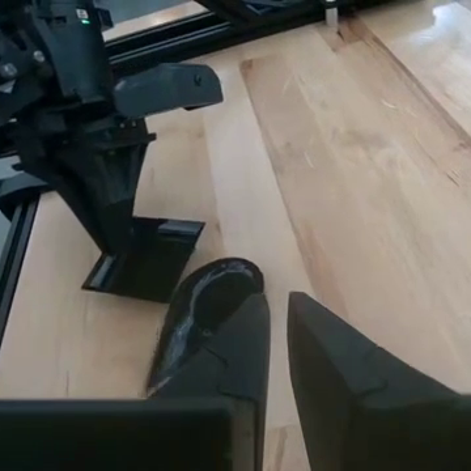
[request] To place the square plate at (156, 267) at the horizontal centre of the image, should we move it left or right?
[reply] Right
[request] From the square plate at (156, 267), in which camera directions and by how much does the teardrop plate at (209, 308) lie? Left/right, up/down, forward/back please.
[reply] Right by 3.5cm, then down by 2.0cm, then back by 3.1cm
